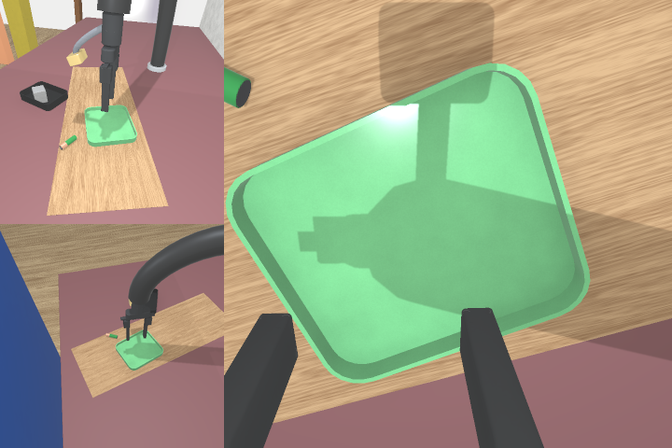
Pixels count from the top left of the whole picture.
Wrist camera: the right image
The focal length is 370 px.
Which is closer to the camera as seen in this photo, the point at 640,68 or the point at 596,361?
the point at 640,68

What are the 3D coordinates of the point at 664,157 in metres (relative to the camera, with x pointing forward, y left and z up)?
(0.198, -0.110, 0.034)

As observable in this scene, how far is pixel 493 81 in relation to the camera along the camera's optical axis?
0.174 meters

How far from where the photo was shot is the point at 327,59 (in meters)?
0.166

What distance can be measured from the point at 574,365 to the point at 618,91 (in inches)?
6.51

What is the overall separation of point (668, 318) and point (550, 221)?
0.104 m

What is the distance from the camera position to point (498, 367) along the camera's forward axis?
9.5 cm

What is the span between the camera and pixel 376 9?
16.1 centimetres

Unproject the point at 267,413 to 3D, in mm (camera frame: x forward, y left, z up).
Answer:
(91, 47, -49)

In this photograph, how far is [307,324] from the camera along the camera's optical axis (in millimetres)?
203

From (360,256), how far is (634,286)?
160 mm

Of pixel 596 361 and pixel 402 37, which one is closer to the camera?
pixel 402 37

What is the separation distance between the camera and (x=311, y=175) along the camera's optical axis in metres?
0.182

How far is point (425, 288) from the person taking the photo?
210mm

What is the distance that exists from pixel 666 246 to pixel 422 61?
0.166 m

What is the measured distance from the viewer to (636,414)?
26.4 cm

